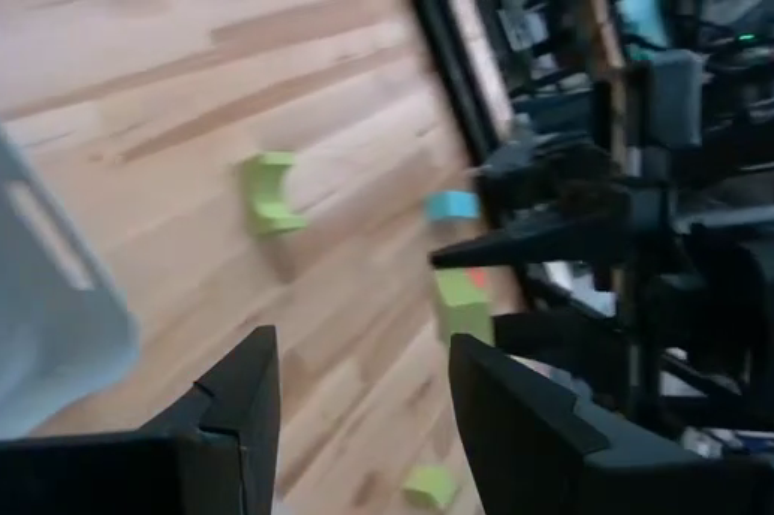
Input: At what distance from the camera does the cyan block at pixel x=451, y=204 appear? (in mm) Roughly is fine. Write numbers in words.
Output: five hundred fifty-one millimetres
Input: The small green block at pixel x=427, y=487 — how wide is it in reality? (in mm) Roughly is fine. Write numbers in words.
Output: fifty-three millimetres
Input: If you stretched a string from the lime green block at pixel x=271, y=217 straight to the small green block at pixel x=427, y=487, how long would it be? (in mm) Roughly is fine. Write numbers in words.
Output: two hundred ninety-six millimetres
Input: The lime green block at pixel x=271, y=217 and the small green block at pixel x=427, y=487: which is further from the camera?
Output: the small green block
